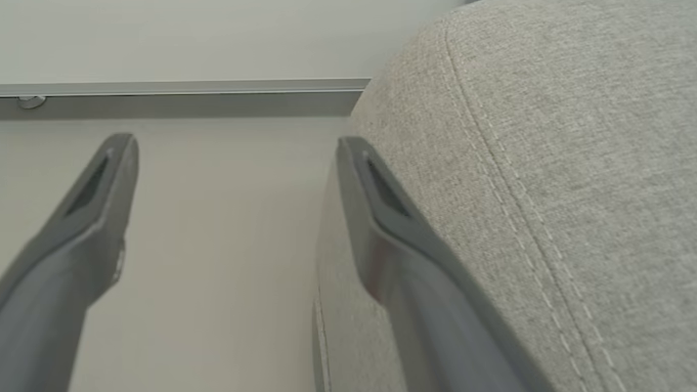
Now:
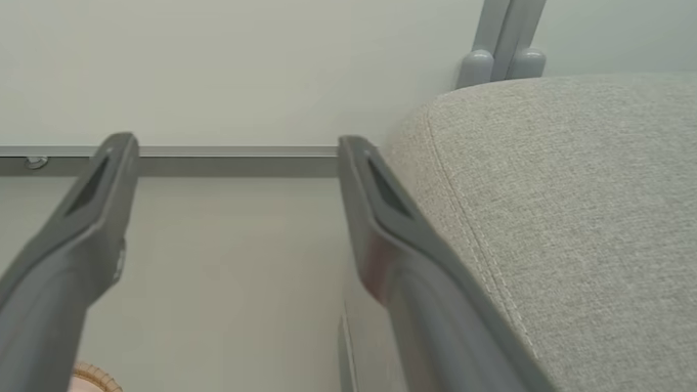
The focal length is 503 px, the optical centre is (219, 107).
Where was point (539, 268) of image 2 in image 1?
[683, 334]
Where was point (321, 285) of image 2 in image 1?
[293, 249]
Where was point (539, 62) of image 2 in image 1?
out of view
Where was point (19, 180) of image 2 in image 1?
out of view
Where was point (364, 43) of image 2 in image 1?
out of view
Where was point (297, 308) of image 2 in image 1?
[263, 279]
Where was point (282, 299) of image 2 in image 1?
[246, 267]
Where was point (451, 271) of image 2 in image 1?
on the gripper
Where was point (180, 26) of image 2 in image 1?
out of view
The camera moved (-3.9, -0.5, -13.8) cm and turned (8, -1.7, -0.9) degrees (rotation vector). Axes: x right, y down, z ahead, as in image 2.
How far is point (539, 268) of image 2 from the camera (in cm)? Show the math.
In image 1: (683, 334)
Lens distortion: too large to triangulate
Depth ≈ 24.8 cm
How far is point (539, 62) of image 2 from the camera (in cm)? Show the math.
In image 1: out of view, so can't triangulate
Depth ≈ 63.5 cm
